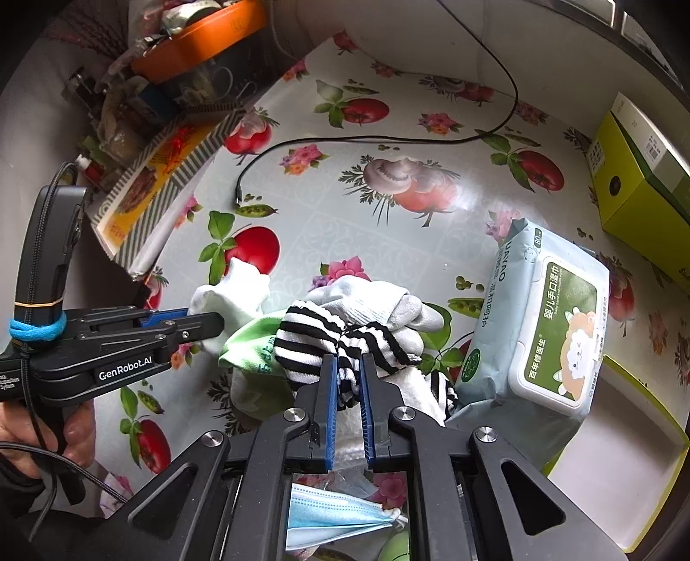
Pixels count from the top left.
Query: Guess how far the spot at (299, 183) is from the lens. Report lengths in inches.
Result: I'd estimate 10.9 inches.
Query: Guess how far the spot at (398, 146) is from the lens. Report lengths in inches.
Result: I'd estimate 10.7 inches.
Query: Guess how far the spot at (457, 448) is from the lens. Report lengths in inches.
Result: I'd estimate 2.4 inches.
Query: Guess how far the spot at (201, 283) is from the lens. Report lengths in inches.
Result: I'd estimate 10.2 inches.
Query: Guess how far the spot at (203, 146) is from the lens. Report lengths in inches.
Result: I'd estimate 12.8 inches.
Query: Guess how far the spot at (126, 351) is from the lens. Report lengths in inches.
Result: I'd estimate 3.7 inches.
